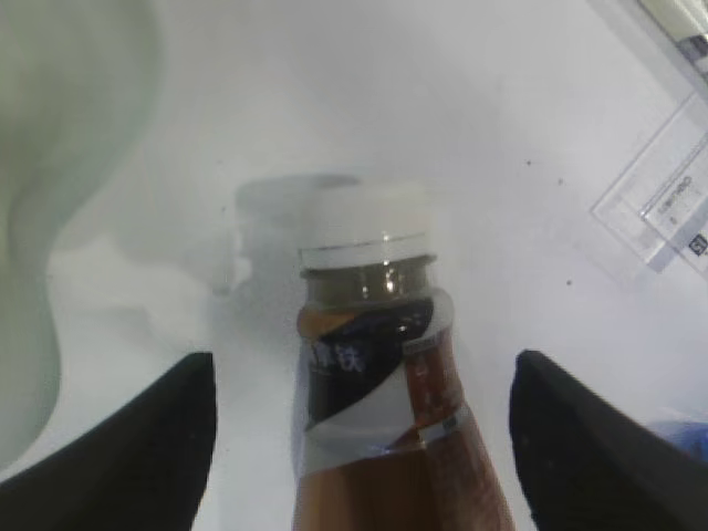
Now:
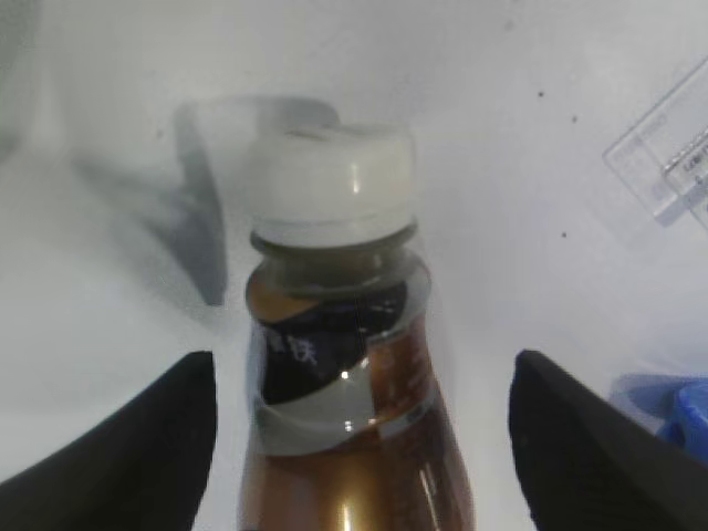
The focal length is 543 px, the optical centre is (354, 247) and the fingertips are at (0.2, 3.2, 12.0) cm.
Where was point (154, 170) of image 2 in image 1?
[217, 237]
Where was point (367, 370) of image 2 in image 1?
[405, 374]
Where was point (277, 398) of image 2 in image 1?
[328, 412]
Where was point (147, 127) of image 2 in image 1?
[214, 203]
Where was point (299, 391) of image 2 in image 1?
[347, 400]
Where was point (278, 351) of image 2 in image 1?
[327, 365]
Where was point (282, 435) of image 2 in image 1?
[335, 447]
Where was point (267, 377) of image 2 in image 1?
[316, 397]
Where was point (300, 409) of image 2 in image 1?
[349, 418]
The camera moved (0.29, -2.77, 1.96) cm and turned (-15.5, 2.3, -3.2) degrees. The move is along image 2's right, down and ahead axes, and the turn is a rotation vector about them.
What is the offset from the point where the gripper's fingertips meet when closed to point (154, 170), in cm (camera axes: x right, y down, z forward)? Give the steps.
In image 1: (217, 237)
Lens distortion: small
With the camera's turn undone = (217, 237) rotated by (15.5, -2.3, 3.2) degrees = (192, 76)
Parallax in y = 76 - 170 = -94 px
Pixels from centre = 76 - 247 = -171 px
Depth = (focal length * move down - pixels from centre * move ahead) / parallax = (543 * (-2.77) - (-171) * 1.96) / (-94) = (-1504.11 - (-335.16)) / (-94) = -1168.95 / (-94) = 12.4 cm
Right of the camera = (x - centre x) * depth / focal length = (154 - 354) * 12.4 / 543 = -4.6 cm
Down from the camera = (y - centre y) * depth / focal length = (170 - 247) * 12.4 / 543 = -1.8 cm
From the fingertips = (right, down, depth) - fingertips = (-4.6, -1.8, 12.4) - (0.2, 3.2, 12.0) = (-4.8, -5.0, 0.4) cm
Between the fingers? no
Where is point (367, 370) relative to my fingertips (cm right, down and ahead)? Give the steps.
In image 1: (405, 374)
Lens distortion: small
With the camera's turn undone = (405, 374) rotated by (15.5, -2.3, 3.2) degrees = (379, 227)
Parallax in y = 227 - 370 = -143 px
Pixels from centre = 227 - 247 = -20 px
Depth = (focal length * move down - pixels from centre * move ahead) / parallax = (543 * (-2.77) - (-20) * 1.96) / (-143) = (-1504.11 - (-39.2)) / (-143) = -1464.91 / (-143) = 10.2 cm
Right of the camera = (x - centre x) * depth / focal length = (367 - 354) * 10.2 / 543 = 0.2 cm
Down from the camera = (y - centre y) * depth / focal length = (370 - 247) * 10.2 / 543 = 2.3 cm
From the fingertips = (right, down, depth) - fingertips = (0.2, 2.3, 10.2) - (0.2, 3.2, 12.0) = (0.0, -0.9, -1.8) cm
Between the fingers? maybe
